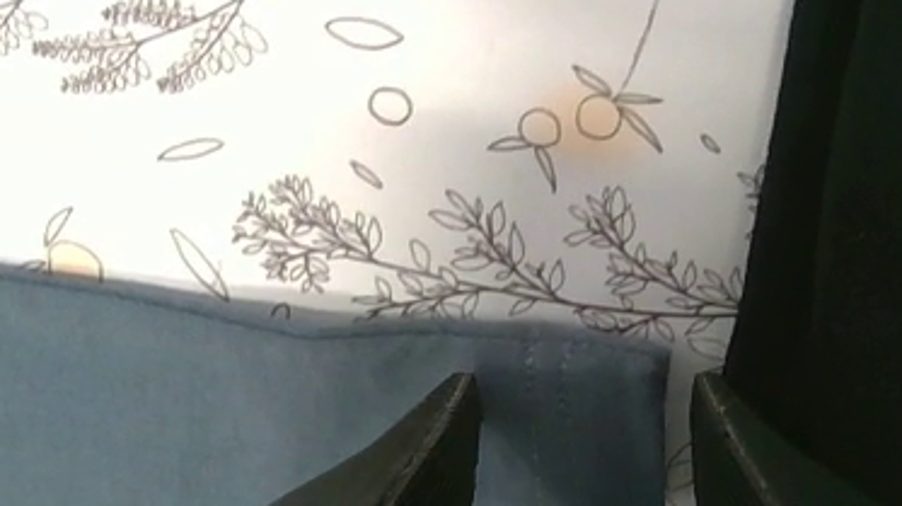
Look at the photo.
[request] Is the blue cloth at (x=71, y=429) sitting left or right of the fingertips?
a: right b: left
[reply] b
[request] From this vantage point, how far off is the blue cloth at (x=71, y=429)?
a: 1.625 metres b: 0.353 metres c: 0.757 metres d: 0.164 metres
[reply] d
